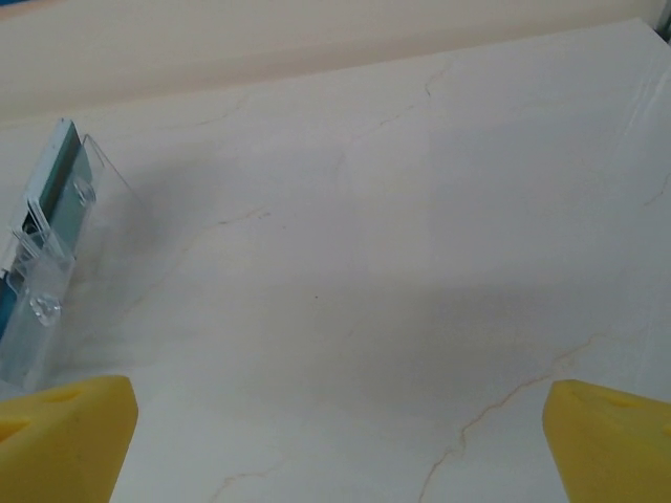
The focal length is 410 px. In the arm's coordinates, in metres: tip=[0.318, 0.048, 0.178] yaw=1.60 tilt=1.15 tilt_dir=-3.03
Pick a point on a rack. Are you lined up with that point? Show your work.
Rack: at (42, 299)
Going straight down, the gripper lands at: (390, 501)
Error right in the image ~ -0.230 m
Error up in the image ~ 0.119 m
Image right, in the arm's axes = (cos(yaw), sin(yaw)) = (cos(1.60), sin(1.60)) = (-0.029, 1.000)
Image up, in the arm's axes = (-sin(yaw), cos(yaw)) = (-1.000, -0.029)
Move = error right * image right + error up * image up = -0.230 * (-0.029, 1.000) + 0.119 * (-1.000, -0.029) = (-0.112, -0.233) m
Target = tip + move = (0.318, 0.048) + (-0.112, -0.233) = (0.206, -0.185) m
Length of the move = sqrt((-0.112)**2 + (-0.233)**2) = 0.259 m
Lined up (within 0.02 m)? 0.259 >= 0.02, so no
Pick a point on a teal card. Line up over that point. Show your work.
Teal card: at (66, 204)
Going straight down, the gripper lands at: (390, 501)
Error right in the image ~ -0.205 m
Error up in the image ~ 0.169 m
Image right, in the arm's axes = (cos(yaw), sin(yaw)) = (cos(1.60), sin(1.60)) = (-0.029, 1.000)
Image up, in the arm's axes = (-sin(yaw), cos(yaw)) = (-1.000, -0.029)
Move = error right * image right + error up * image up = -0.205 * (-0.029, 1.000) + 0.169 * (-1.000, -0.029) = (-0.163, -0.210) m
Target = tip + move = (0.318, 0.048) + (-0.163, -0.210) = (0.155, -0.162) m
Length of the move = sqrt((-0.163)**2 + (-0.210)**2) = 0.266 m
Lined up before moving (within 0.02 m)? 0.266 >= 0.02, so no
